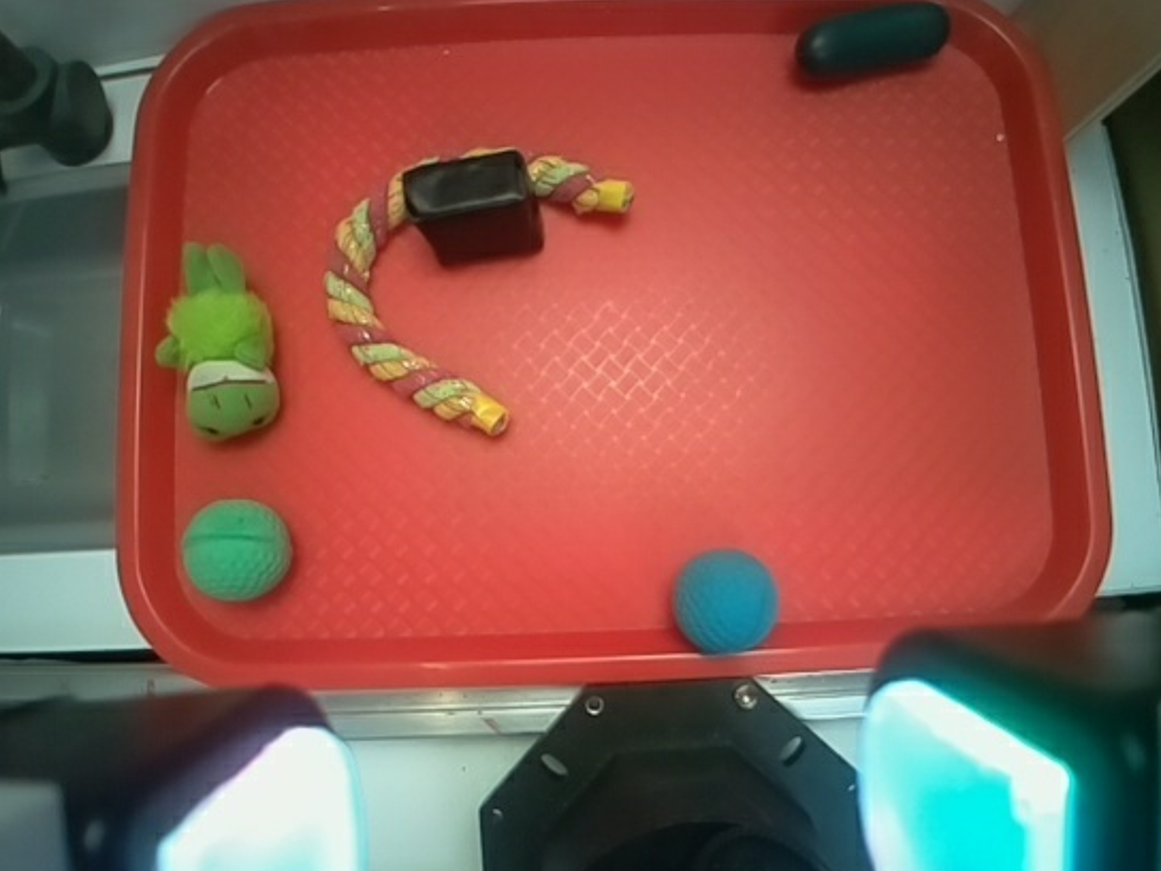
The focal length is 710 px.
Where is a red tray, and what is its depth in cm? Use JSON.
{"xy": [814, 366], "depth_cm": 30.1}
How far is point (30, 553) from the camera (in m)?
0.29
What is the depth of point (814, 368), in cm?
30.1
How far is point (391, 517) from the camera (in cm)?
29.2
